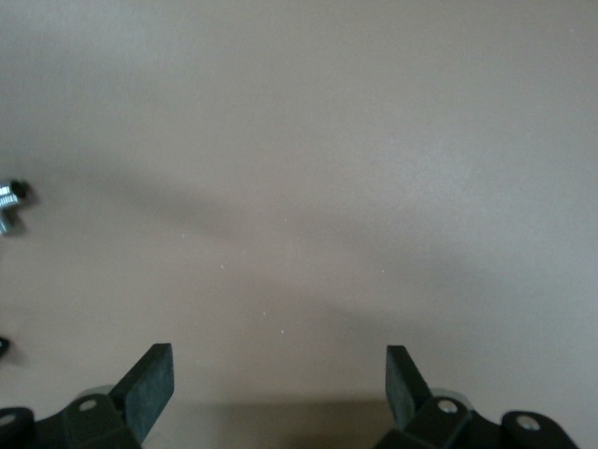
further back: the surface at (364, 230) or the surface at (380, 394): the surface at (380, 394)
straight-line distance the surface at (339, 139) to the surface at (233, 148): 88 millimeters
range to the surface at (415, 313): 352 millimeters
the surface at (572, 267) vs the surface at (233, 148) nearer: the surface at (233, 148)
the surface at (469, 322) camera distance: 362 millimeters
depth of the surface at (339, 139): 300 millimeters
